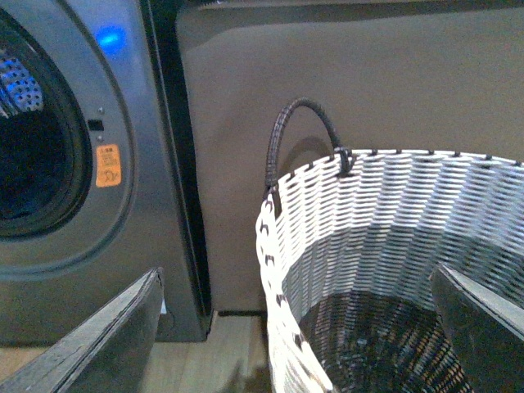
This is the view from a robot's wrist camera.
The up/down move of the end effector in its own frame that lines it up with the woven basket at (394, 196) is 4.3 inches down.
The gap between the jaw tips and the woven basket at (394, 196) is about 11.9 inches.
